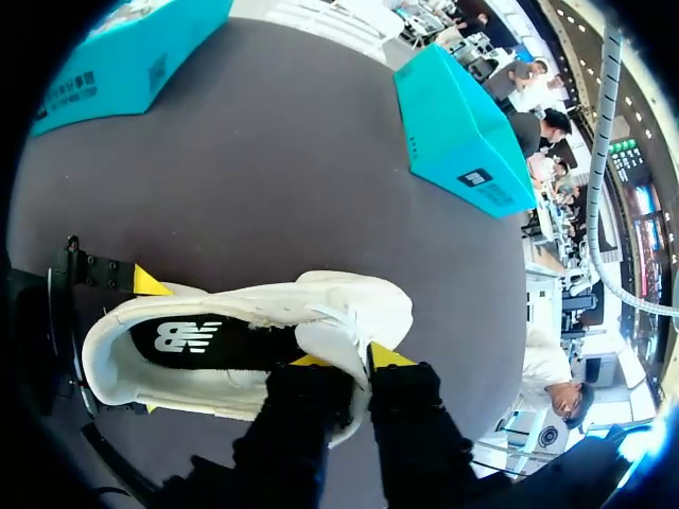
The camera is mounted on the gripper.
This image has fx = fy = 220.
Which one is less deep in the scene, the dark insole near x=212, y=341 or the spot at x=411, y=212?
the dark insole near x=212, y=341
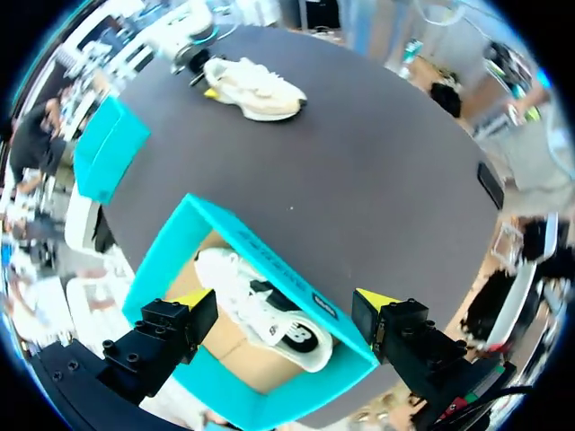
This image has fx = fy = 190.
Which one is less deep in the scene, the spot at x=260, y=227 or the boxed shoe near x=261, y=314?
the boxed shoe near x=261, y=314
